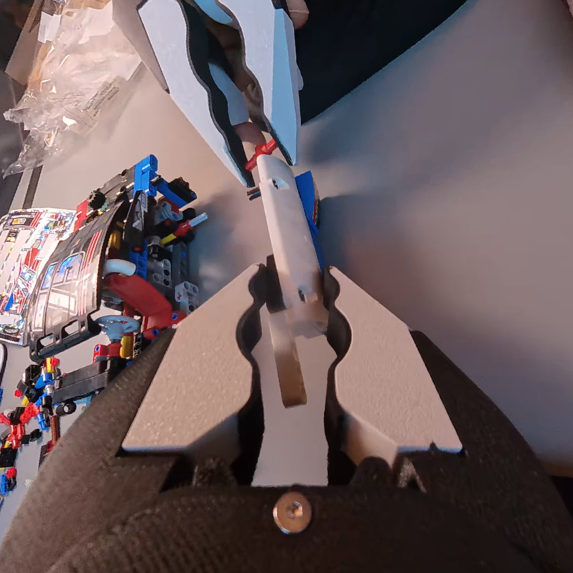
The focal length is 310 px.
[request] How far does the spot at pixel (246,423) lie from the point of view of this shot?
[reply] 7.0 cm
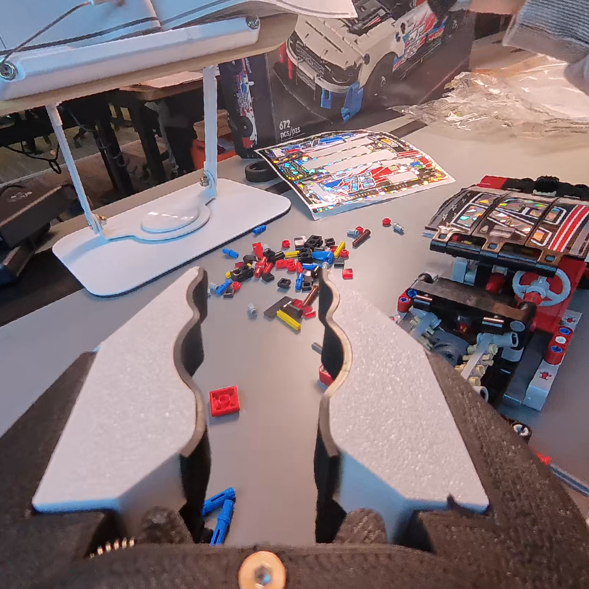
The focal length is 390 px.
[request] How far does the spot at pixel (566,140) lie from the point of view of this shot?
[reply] 49.0 cm
